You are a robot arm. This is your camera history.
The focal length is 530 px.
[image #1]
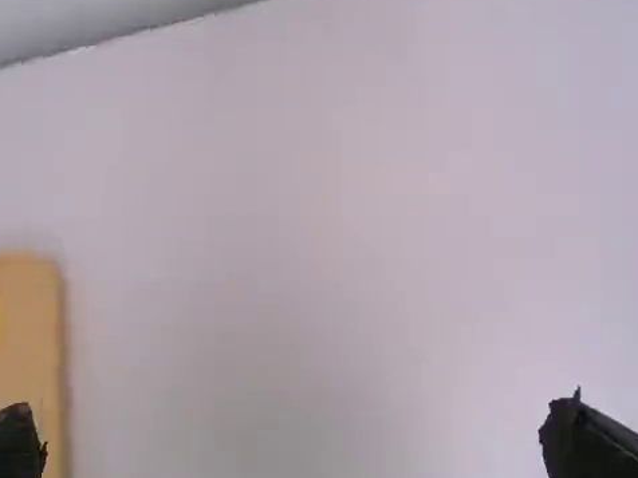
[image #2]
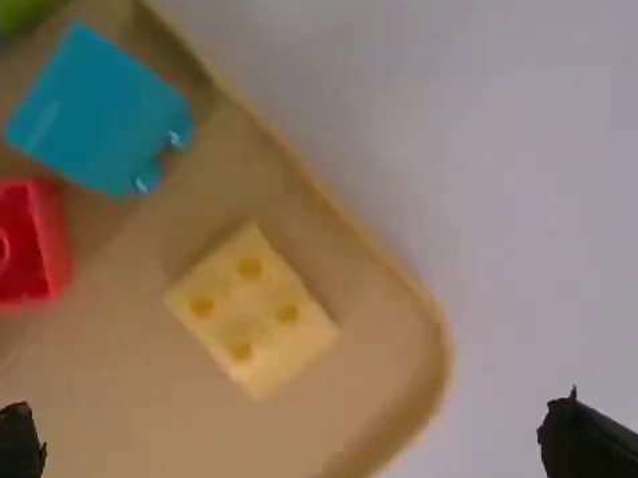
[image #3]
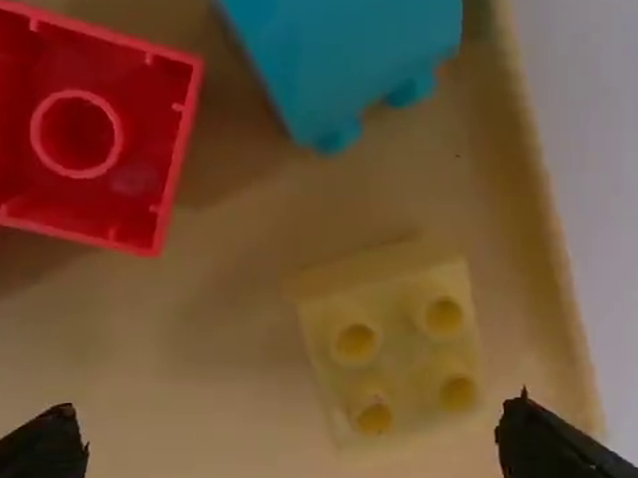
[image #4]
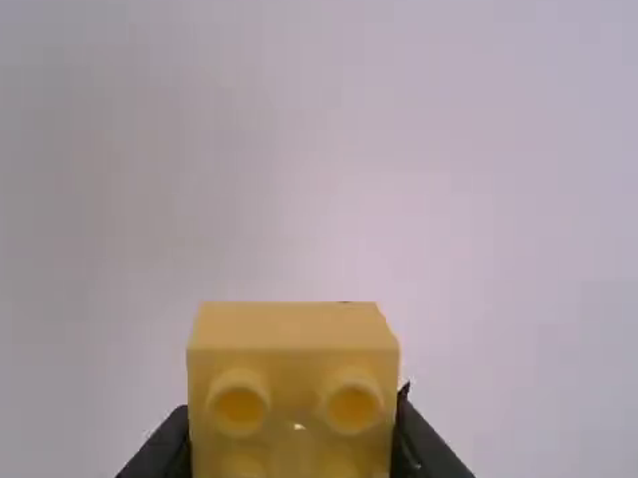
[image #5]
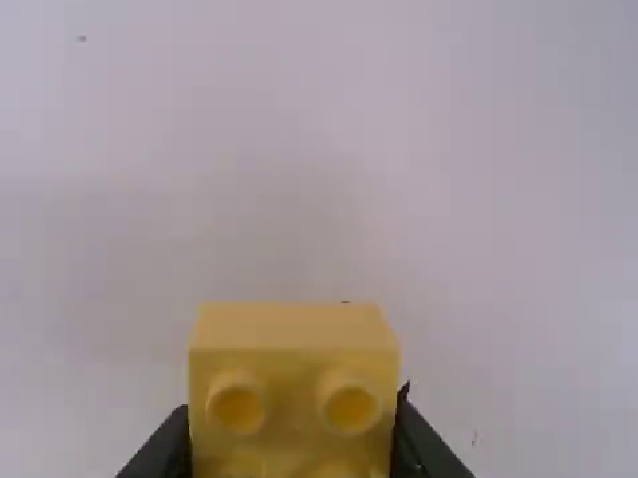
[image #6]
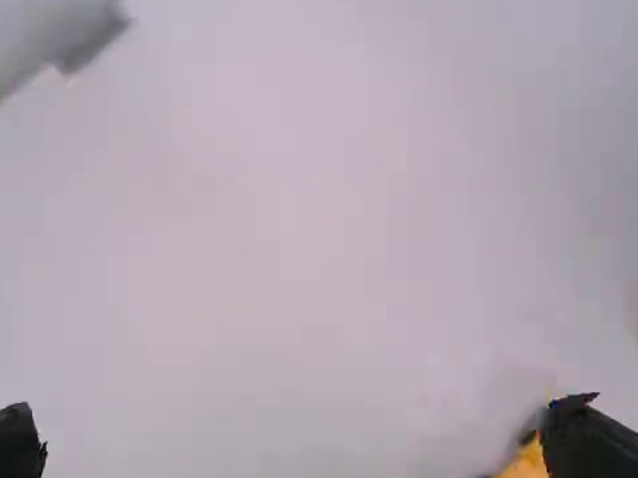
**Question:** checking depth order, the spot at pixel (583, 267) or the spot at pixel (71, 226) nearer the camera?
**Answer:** The spot at pixel (583, 267)

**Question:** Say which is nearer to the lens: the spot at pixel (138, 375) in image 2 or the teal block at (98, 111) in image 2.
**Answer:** The teal block at (98, 111) in image 2

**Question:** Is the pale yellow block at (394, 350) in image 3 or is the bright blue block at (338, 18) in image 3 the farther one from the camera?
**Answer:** The pale yellow block

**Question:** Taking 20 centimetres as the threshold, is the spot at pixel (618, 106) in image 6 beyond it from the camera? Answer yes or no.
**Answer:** Yes

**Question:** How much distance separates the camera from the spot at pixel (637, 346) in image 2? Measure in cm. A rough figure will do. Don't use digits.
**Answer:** Twenty centimetres

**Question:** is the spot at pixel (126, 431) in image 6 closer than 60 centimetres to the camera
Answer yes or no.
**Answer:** Yes

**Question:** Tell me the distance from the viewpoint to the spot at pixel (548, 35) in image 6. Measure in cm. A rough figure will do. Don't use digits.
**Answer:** Thirty-five centimetres

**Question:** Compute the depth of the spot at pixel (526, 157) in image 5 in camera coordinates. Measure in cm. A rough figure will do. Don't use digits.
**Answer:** Sixteen centimetres

